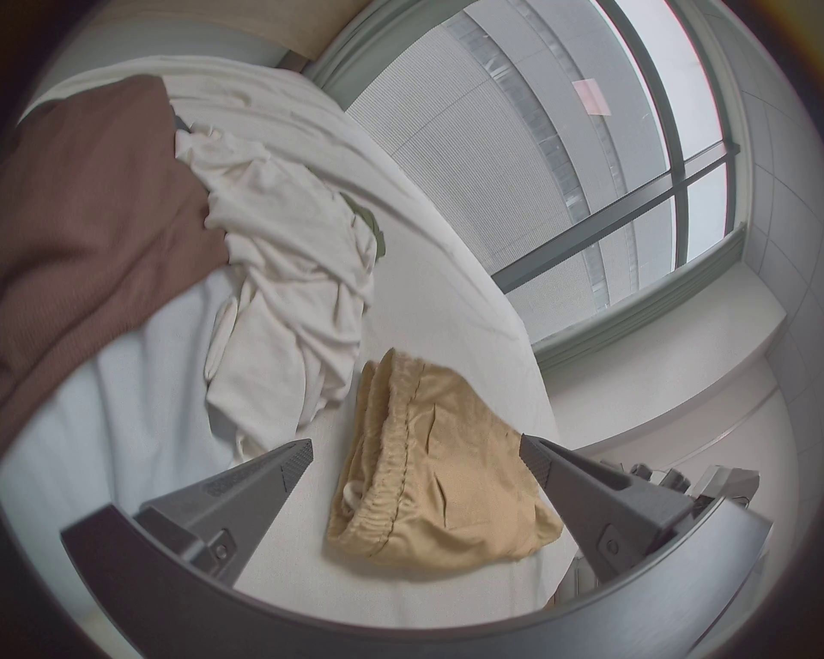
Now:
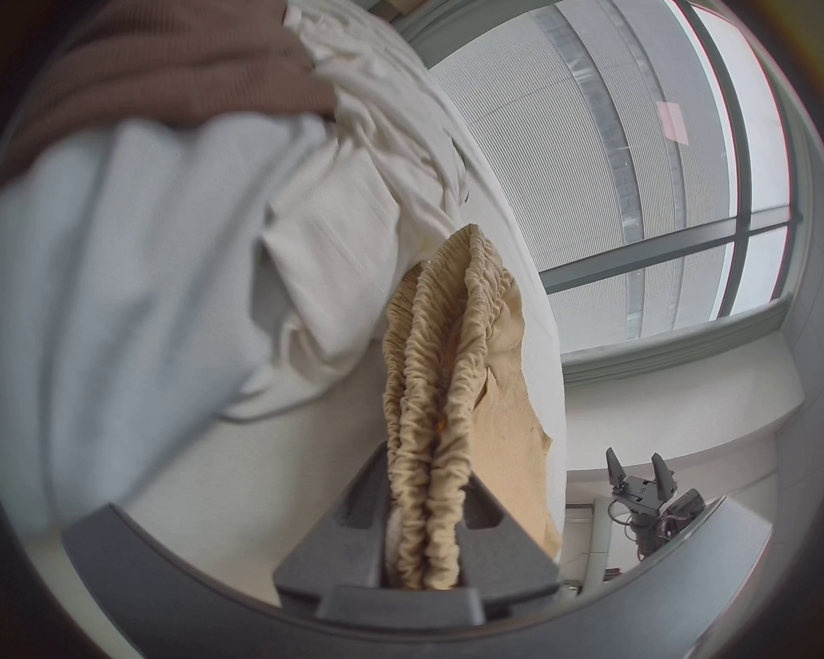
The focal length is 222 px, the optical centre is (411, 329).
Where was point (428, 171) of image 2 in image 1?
[319, 278]
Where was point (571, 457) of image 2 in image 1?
[564, 439]
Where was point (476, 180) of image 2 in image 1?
[401, 219]
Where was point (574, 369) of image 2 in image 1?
[548, 355]
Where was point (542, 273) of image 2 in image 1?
[498, 274]
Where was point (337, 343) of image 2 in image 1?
[273, 439]
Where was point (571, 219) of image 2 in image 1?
[512, 219]
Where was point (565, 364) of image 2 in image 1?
[538, 353]
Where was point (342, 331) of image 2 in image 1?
[273, 431]
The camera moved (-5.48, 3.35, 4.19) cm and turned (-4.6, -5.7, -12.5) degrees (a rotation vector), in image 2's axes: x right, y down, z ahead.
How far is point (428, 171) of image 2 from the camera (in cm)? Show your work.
Match in image 1: (319, 278)
Lens distortion: too large to triangulate
Depth by eye ≈ 12.0 cm
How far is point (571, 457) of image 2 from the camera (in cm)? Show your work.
Match in image 1: (564, 439)
Lens distortion: too large to triangulate
Depth by eye ≈ 142.1 cm
